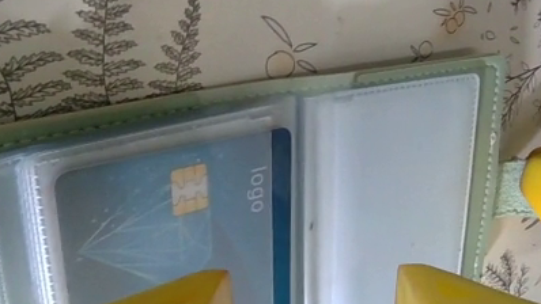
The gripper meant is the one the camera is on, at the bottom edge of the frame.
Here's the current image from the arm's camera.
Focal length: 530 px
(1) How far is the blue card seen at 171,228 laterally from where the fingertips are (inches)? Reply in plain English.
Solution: The TCP must translate sideways to align with the blue card seen at 171,228, by 1.3 inches left.
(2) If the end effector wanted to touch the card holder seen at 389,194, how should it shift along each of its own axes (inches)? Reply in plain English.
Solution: The fingertips will meet the card holder seen at 389,194 after a gripper-frame move of 0.9 inches right, 0.9 inches down and 2.4 inches forward.
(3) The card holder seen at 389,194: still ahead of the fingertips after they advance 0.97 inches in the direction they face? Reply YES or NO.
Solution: YES
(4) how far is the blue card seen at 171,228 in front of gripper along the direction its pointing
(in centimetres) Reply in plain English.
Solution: Looking down the gripper's axis, the fingertips are behind the blue card seen at 171,228 by 2.5 centimetres.
